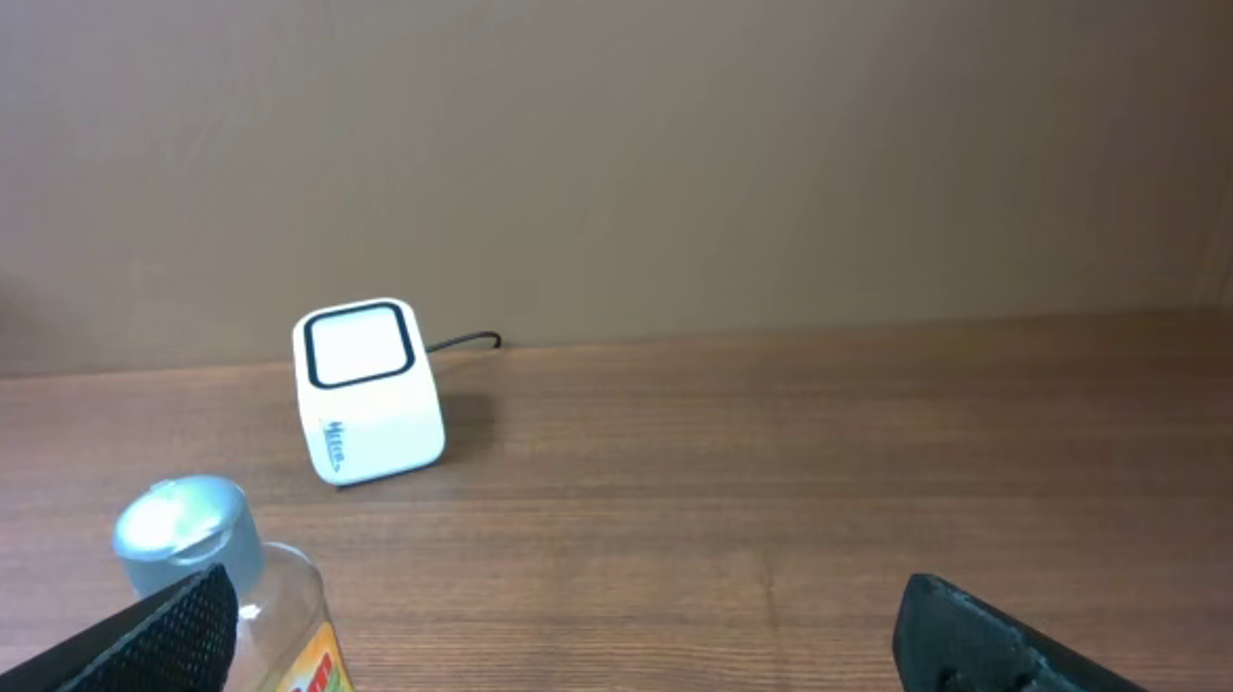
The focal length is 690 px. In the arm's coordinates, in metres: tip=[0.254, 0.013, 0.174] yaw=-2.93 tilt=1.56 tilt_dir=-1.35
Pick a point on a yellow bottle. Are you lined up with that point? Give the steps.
Yellow bottle: pixel (184, 528)
Spot straight below the gripper: below the image
Gap right in the image: about -0.096 m
Gap up in the image: about 0.062 m
Image right, in the arm's axes = (cos(yaw), sin(yaw)) = (cos(-2.93), sin(-2.93)) = (-0.978, -0.210)
Image up, in the arm's axes = (-sin(yaw), cos(yaw)) = (0.210, -0.978)
Move = gap right * image right + gap up * image up = -0.096 * (-0.978, -0.210) + 0.062 * (0.210, -0.978) = (0.107, -0.040) m
Goal = tip + move = (0.254, 0.013) + (0.107, -0.040) = (0.361, -0.027) m
Distance to move = sqrt(0.107^2 + (-0.040)^2) = 0.114 m
Lined up (within 0.02 m)? 0.114 >= 0.02, so no
